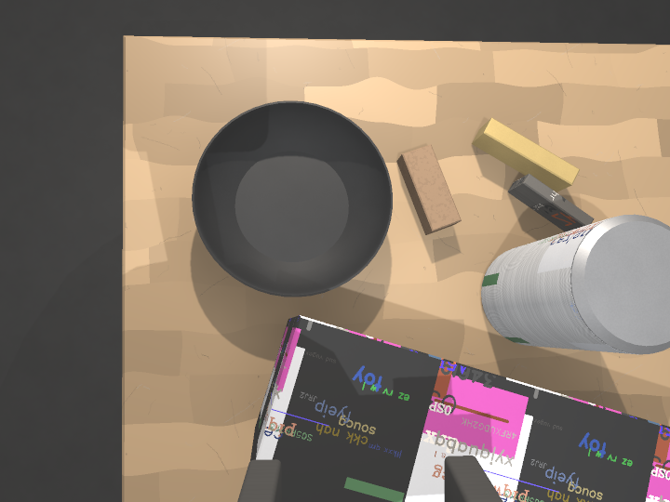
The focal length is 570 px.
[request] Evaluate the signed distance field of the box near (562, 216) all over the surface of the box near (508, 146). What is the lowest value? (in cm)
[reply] 0.9
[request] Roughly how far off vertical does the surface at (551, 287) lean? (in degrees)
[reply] 0
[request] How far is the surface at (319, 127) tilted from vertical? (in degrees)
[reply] 43
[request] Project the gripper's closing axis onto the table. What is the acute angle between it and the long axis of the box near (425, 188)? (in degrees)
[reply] 70
